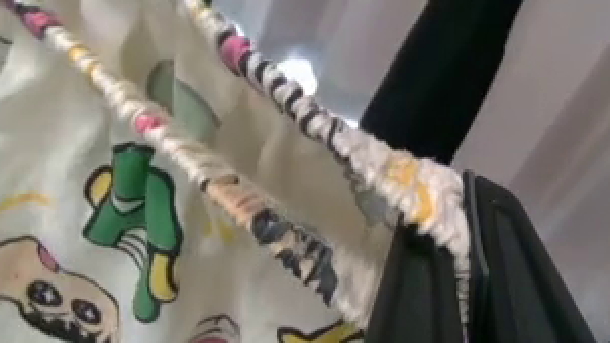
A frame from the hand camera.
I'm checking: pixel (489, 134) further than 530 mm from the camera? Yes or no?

yes

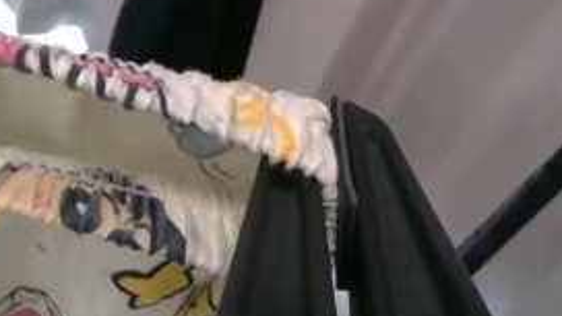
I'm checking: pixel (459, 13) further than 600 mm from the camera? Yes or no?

yes

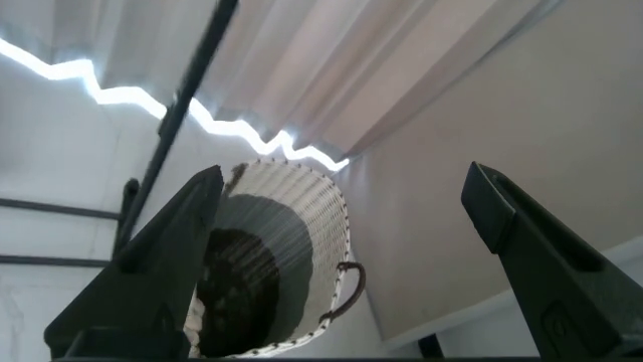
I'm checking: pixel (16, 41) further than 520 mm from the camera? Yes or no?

yes

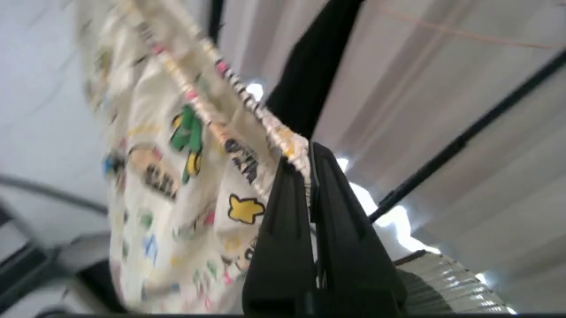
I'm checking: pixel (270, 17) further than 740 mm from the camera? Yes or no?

yes

